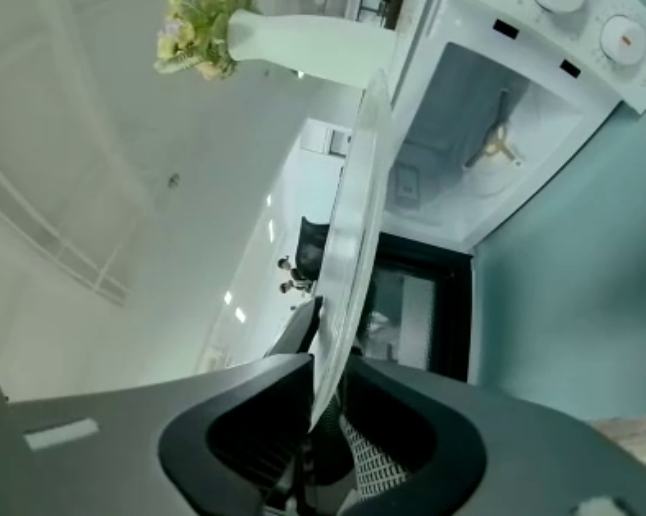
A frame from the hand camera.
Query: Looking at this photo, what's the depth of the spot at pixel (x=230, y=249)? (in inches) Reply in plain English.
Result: The z-distance from the camera to the spot at pixel (x=230, y=249) is 138.0 inches.
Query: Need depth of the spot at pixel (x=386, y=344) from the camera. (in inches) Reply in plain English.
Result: Relative to the camera, the spot at pixel (x=386, y=344) sits at a depth of 13.9 inches.
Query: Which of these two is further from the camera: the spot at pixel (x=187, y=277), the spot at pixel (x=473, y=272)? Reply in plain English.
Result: Comparing the spot at pixel (x=187, y=277) with the spot at pixel (x=473, y=272), the object at greater depth is the spot at pixel (x=187, y=277).
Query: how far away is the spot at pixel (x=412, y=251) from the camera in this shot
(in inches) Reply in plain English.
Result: From the look of it, the spot at pixel (x=412, y=251) is 15.7 inches from the camera.
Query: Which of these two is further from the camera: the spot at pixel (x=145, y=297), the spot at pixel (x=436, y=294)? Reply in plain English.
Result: Of the spot at pixel (x=145, y=297) and the spot at pixel (x=436, y=294), the one farther from the camera is the spot at pixel (x=145, y=297).
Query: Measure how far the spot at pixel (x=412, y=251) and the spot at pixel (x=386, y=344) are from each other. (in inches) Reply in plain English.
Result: As the crow flies, the spot at pixel (x=412, y=251) to the spot at pixel (x=386, y=344) is 6.2 inches.
